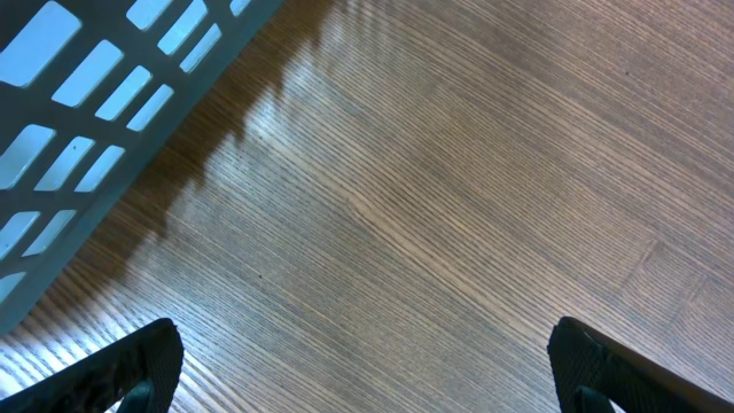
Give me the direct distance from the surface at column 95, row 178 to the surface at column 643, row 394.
21.5 cm.

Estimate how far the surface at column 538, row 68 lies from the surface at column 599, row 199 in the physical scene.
8.9 cm.

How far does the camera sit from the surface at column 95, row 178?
17.6 cm.

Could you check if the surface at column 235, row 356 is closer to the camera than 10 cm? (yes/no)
No.

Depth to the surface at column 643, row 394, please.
6.4 cm.

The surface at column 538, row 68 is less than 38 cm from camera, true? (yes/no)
Yes.

